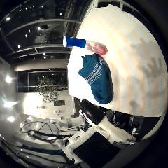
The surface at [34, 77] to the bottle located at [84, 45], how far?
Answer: They're about 4139 mm apart.
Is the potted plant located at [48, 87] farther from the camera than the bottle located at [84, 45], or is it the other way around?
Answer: The potted plant.
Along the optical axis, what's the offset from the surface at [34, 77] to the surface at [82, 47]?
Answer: Just about -2394 mm.
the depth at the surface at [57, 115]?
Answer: That's 2781 mm.
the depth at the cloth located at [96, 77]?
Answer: It's roughly 362 mm from the lens.
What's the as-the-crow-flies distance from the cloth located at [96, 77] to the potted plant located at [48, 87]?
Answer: It comes to 2585 mm.
